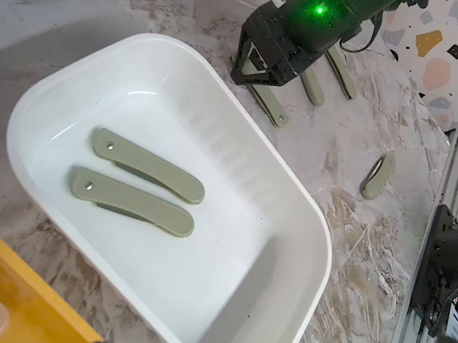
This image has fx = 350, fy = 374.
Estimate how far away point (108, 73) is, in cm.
26.1
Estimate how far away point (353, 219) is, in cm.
44.7
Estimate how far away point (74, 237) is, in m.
0.196
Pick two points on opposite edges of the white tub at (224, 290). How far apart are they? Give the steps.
Physical size ~ 24.2 cm
Edges: (63, 68), (302, 332)
Size in pixels = sqrt((302 - 63)**2 + (332 - 68)**2) = 356 px
